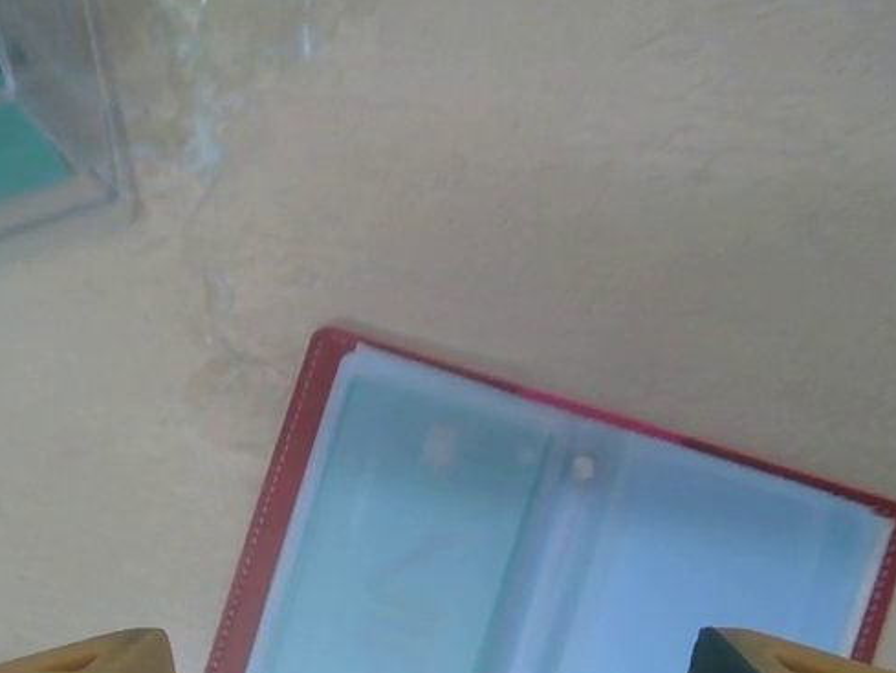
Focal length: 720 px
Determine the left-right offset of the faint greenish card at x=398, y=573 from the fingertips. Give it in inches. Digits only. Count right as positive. -0.4
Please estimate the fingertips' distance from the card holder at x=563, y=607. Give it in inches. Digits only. 3.8
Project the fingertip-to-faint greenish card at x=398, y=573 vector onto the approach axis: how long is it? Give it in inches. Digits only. 3.1
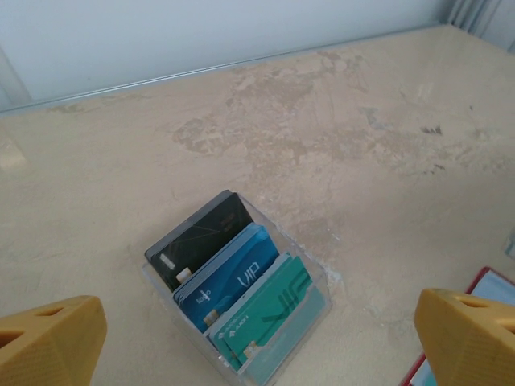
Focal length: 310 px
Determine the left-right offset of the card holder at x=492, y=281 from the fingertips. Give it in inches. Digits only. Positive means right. 8.8
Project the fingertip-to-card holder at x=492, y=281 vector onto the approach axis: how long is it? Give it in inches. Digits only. 6.3
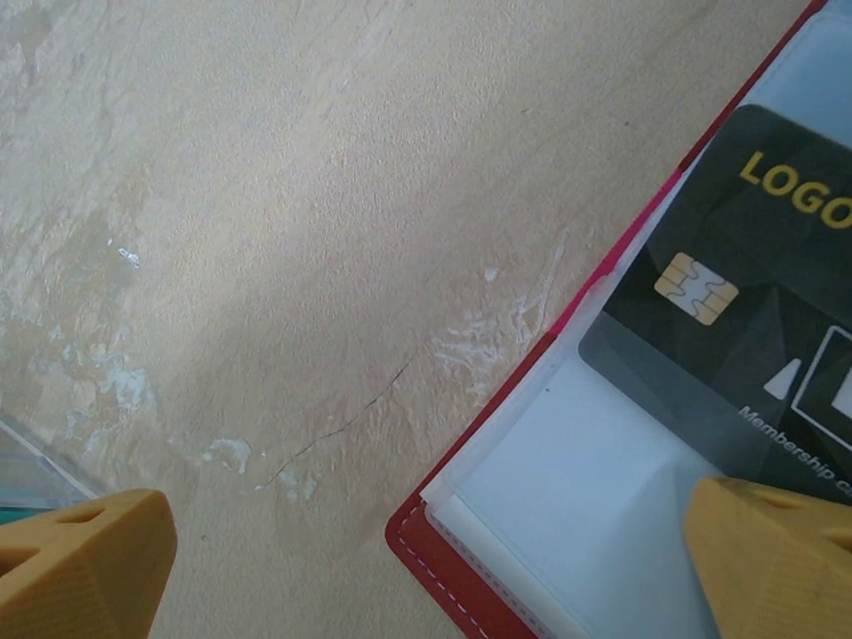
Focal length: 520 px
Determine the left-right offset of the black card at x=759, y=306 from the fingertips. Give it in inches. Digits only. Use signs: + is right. 2.2
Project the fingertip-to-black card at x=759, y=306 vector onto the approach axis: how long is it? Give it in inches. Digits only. 0.4
